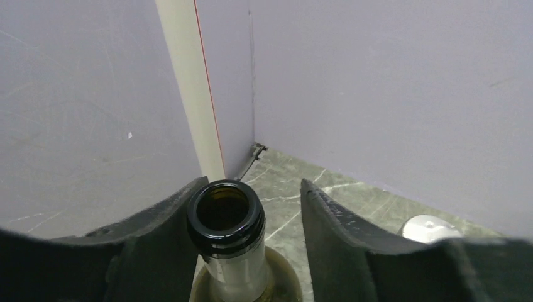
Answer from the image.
Prompt: How far is it from the fingertips to the dark green wine bottle? Tell me briefly.
Response: 47mm in a straight line.

